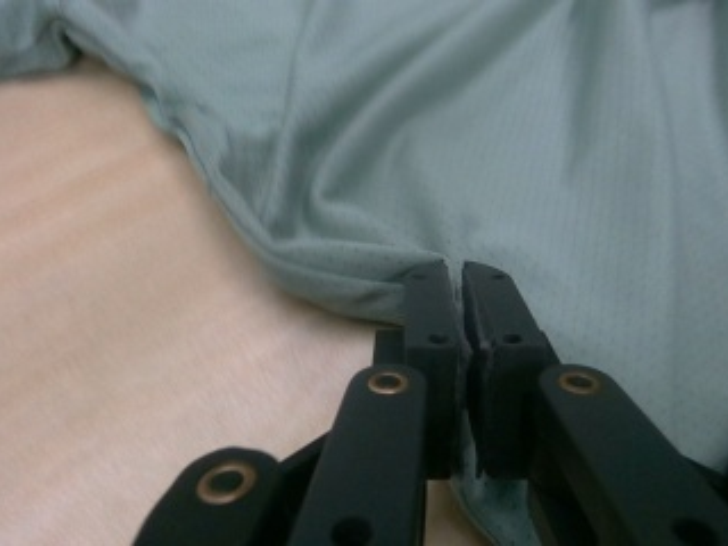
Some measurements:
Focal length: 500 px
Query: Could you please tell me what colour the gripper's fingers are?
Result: They are black.
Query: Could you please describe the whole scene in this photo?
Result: A black gripper reaches in from the bottom of the view, with its two fingers close together at a piece of grey-green fabric. The fabric lies in soft folds across a light, wood-coloured surface, which is bare on the left side.
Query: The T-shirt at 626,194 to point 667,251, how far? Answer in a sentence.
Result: Between the T-shirt at 626,194 and point 667,251, the distance is 1.9 cm.
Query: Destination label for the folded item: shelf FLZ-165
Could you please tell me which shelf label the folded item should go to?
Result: Shelf FLZ-165
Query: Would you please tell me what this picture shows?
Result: The picture shows a black robotic gripper at the edge of a rumpled piece of fabric on a pale tabletop.
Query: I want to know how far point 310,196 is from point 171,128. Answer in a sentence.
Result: The segment joining point 310,196 and point 171,128 has a length of 4.5 cm.
